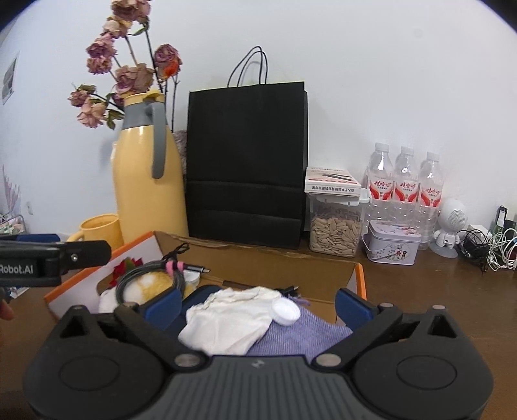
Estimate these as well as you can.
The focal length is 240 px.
Q1. If the box at (390,242) were slid straight up to the top edge of the photo, would it still be in the right half?
A1. Yes.

Q2. A tally swapped the sizes of the two items. Which item, the smaller white cap at (284,311) or the box at (390,242), did it record as the small one?
A2. The box.

Q3. If you resized a life-size image of the smaller white cap at (284,311) to match the actual dimensions of the box at (390,242), would you be shrinking it?
A3. No.

